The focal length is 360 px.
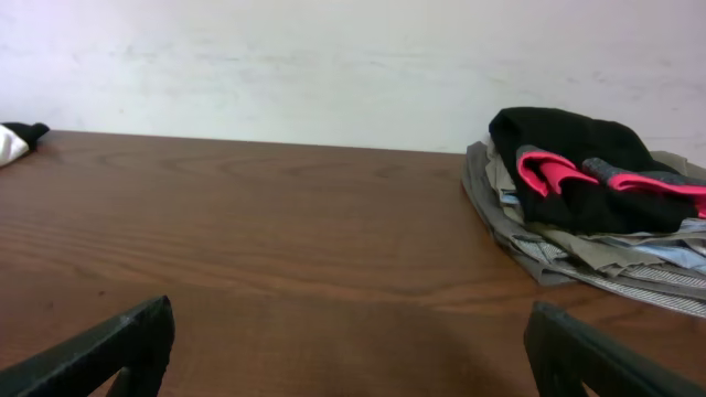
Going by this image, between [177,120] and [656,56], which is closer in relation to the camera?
[656,56]

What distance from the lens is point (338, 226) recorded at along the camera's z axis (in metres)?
0.422

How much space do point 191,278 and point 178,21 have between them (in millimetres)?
418

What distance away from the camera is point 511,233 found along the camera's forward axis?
1.180 feet

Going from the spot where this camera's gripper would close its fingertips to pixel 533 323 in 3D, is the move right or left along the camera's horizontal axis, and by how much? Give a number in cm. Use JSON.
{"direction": "right", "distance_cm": 4.8}

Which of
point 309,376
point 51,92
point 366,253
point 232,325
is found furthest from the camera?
point 51,92

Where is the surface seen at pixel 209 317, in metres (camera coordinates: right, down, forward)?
(-0.120, 0.102, 0.303)

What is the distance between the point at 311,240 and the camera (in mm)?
397

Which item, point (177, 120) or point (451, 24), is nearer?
point (451, 24)

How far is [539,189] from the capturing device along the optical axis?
0.356m

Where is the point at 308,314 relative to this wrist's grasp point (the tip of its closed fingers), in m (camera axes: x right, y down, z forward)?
(-0.035, 0.067, 0.214)

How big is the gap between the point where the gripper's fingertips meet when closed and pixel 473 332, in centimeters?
23.9

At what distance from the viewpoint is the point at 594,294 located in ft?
1.098

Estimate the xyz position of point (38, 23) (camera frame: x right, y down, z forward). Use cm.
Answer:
(-50.2, -27.9, 57.2)

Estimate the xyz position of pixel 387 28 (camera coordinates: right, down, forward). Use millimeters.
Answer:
(55, -246, 519)

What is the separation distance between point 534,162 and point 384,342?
24.1cm

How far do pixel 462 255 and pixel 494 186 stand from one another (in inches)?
3.73

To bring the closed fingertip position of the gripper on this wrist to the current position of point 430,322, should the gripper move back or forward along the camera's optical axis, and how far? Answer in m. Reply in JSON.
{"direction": "forward", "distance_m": 0.209}

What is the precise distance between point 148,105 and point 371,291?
53.2cm

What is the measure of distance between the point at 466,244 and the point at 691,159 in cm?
46.1

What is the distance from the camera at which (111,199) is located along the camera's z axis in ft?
1.517

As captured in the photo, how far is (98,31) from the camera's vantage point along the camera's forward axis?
56.7 centimetres

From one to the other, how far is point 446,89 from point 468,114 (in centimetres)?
5.4

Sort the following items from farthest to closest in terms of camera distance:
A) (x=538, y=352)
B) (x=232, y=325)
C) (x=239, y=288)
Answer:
1. (x=239, y=288)
2. (x=232, y=325)
3. (x=538, y=352)

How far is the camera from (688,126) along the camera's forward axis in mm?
542

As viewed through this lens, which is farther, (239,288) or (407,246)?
(407,246)

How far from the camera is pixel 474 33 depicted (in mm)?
510
